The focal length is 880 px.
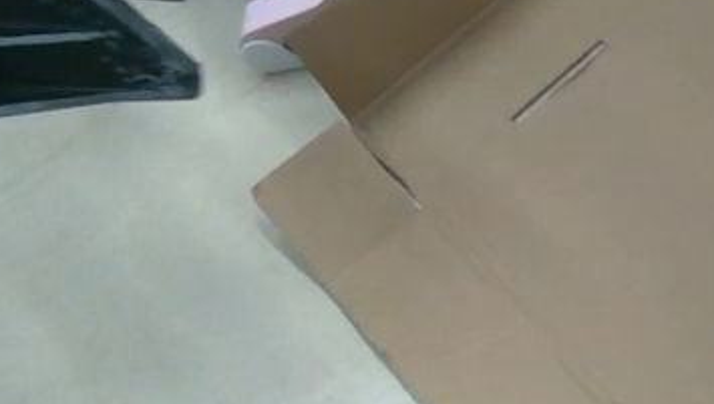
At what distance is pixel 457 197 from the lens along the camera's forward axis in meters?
0.419

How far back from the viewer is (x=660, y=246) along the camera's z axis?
36.3 centimetres

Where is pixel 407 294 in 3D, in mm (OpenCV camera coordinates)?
(24, 43, 407)

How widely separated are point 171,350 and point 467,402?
6.18 inches

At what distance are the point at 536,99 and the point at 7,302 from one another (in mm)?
302

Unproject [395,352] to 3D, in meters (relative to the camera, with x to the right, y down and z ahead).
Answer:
(0.018, 0.068, 0.395)

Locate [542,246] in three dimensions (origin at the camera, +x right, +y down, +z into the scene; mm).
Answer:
(84, 20, 388)

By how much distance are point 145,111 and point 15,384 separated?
163 millimetres

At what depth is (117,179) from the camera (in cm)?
51.8

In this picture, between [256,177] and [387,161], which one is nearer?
[387,161]

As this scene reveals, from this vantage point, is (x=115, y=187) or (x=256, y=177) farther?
(x=115, y=187)

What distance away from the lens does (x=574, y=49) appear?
16.96 inches

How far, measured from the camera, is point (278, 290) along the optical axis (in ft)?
1.442

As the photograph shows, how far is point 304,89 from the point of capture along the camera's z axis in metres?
0.493

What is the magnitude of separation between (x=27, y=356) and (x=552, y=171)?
28.6 centimetres

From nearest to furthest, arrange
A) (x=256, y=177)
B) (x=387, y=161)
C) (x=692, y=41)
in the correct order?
(x=692, y=41), (x=387, y=161), (x=256, y=177)

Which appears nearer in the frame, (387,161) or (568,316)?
(568,316)

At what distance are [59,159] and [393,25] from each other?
0.220m

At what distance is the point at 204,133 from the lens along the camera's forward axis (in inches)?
20.01

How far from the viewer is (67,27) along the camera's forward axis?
31.0 cm

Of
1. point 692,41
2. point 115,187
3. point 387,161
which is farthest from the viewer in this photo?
point 115,187

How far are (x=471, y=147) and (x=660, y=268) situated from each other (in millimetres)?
115

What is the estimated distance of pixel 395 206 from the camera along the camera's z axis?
43.2 cm
